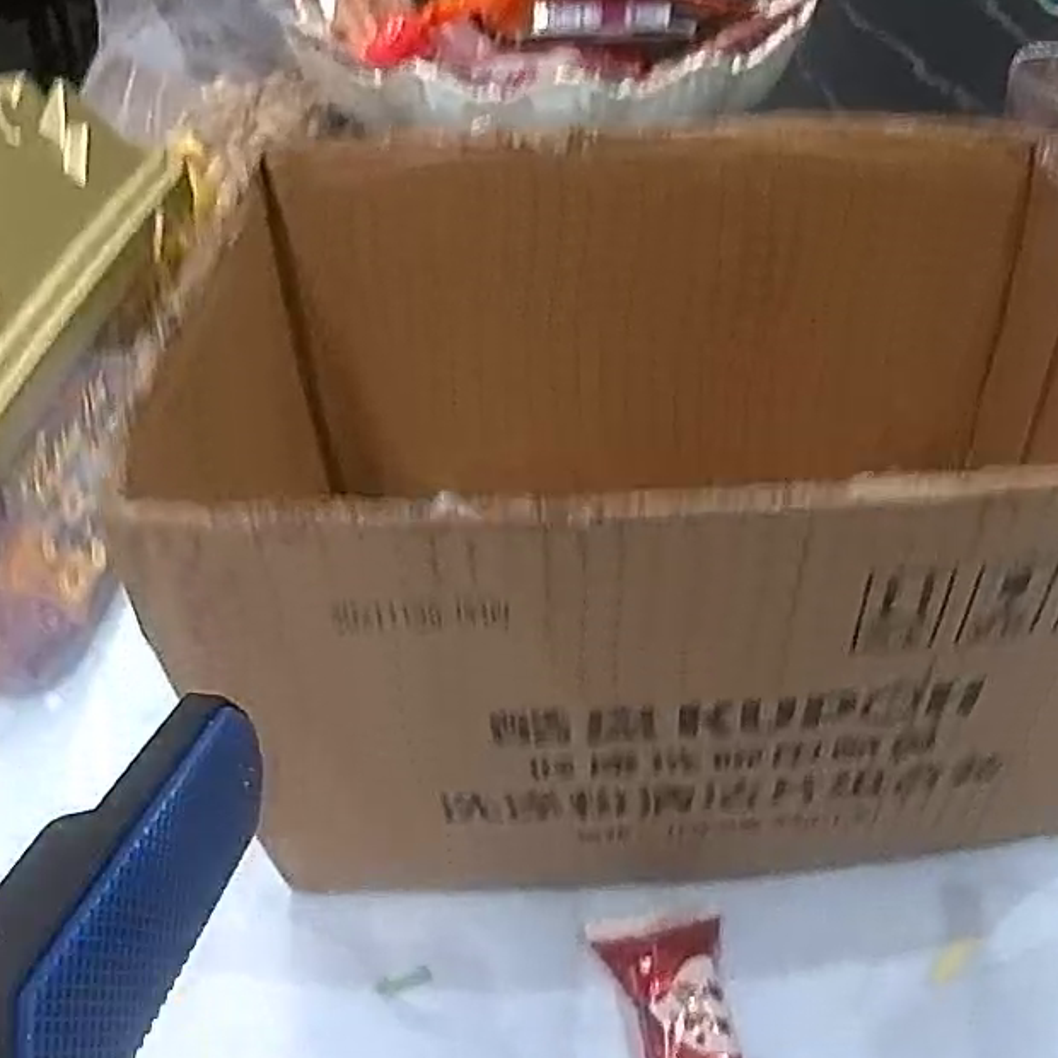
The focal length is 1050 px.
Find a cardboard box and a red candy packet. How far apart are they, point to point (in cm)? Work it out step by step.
Cardboard box: pixel (562, 430), depth ≈ 34.0 cm
Red candy packet: pixel (666, 963), depth ≈ 23.2 cm
Offset across the image ≈ 13.3 cm
Depth offset = 34.0 - 23.2 = 10.8 cm
Total distance = √(offset across the image² + depth offset²) = √(13.3² + 10.8²) = 17.1 cm
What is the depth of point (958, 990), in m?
0.240
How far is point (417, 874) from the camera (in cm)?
24.9
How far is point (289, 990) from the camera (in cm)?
23.4
